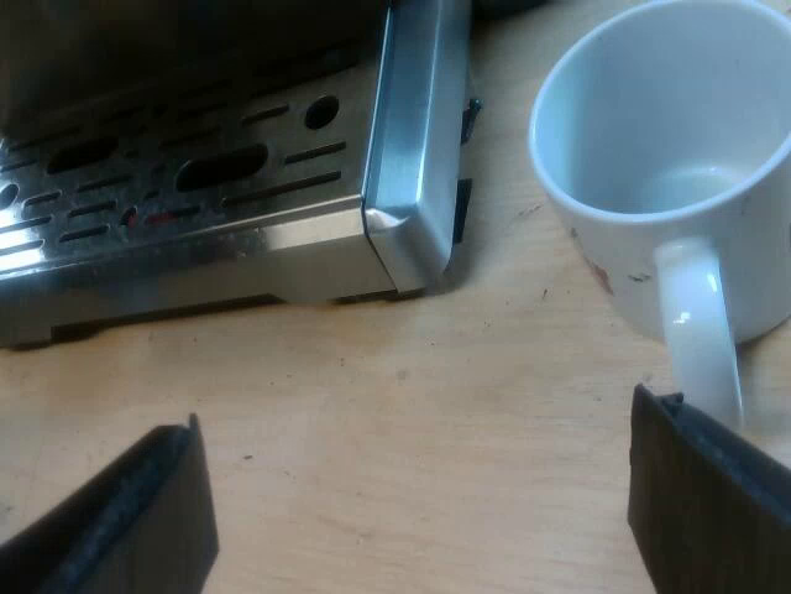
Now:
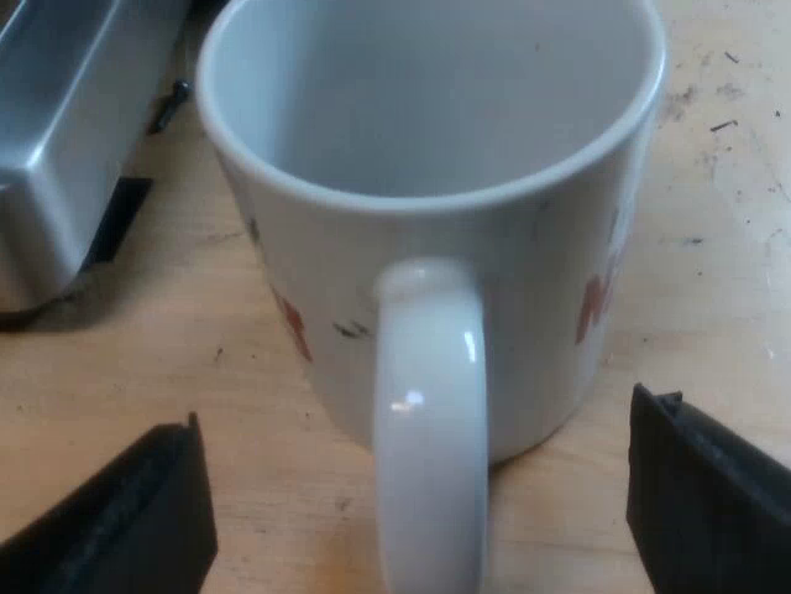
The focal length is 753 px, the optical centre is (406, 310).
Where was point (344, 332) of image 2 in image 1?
[635, 279]
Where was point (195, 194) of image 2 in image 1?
[502, 184]
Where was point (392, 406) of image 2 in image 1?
[673, 321]
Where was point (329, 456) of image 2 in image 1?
[632, 349]
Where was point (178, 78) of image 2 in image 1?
[472, 97]
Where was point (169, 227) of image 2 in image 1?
[491, 211]
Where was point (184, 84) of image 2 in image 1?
[477, 101]
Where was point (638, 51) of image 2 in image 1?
out of view
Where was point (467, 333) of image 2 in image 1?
[710, 276]
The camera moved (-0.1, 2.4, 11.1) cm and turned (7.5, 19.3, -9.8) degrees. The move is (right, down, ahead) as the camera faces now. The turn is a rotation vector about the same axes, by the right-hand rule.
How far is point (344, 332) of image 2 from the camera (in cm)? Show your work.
Same point in image 1: (635, 279)
Lens distortion: small
Without the rotation = (635, 279) rotated by (-7.5, -19.3, 9.8) degrees = (370, 394)
Disparity in y = 394 - 332 = 62 px
Pixels from centre = 394 - 310 = 84 px
Depth = (focal length · move down - pixels from centre · move ahead) / disparity = (753 · 2.4 - 84 · 11.1) / 62 = (1807.2 - 932.4) / 62 = 874.8 / 62 = 14.1 cm
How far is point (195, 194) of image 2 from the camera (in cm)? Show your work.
Same point in image 1: (502, 184)
Lens distortion: small
Without the rotation = (502, 184) rotated by (-7.5, -19.3, 9.8) degrees = (259, 280)
Disparity in y = 280 - 194 = 86 px
Pixels from centre = 280 - 310 = -30 px
Depth = (focal length · move down - pixels from centre · move ahead) / disparity = (753 · 2.4 - (-30) · 11.1) / 86 = (1807.2 - (-333)) / 86 = 2140.2 / 86 = 24.9 cm
